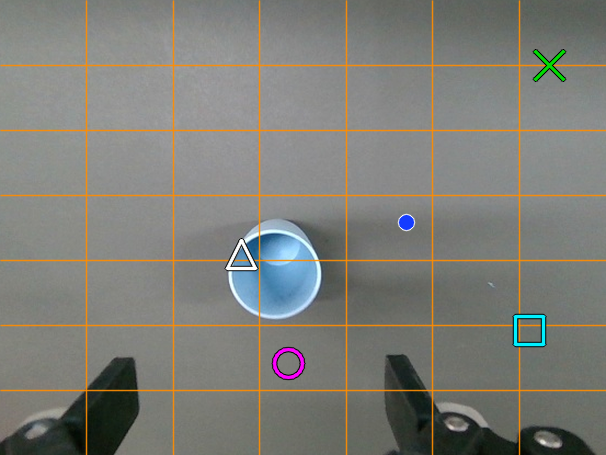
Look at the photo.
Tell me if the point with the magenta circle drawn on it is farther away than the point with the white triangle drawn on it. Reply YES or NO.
YES
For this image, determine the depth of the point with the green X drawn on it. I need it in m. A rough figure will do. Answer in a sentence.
The depth of the point with the green X drawn on it is 0.43 m.
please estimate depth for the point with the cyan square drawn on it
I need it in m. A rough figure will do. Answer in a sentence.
Looking through the camera, the point with the cyan square drawn on it is about 0.49 m away.
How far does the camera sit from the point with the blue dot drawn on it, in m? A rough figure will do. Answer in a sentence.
From the viewpoint of this photo, the point with the blue dot drawn on it is 0.46 m away.
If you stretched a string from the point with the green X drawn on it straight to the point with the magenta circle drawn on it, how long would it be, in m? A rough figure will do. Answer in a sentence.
The straight-line distance between the point with the green X drawn on it and the point with the magenta circle drawn on it is 0.42 m.
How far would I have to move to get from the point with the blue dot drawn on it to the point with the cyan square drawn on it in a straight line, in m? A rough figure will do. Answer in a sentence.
The distance separating the point with the blue dot drawn on it and the point with the cyan square drawn on it is roughly 0.20 m.
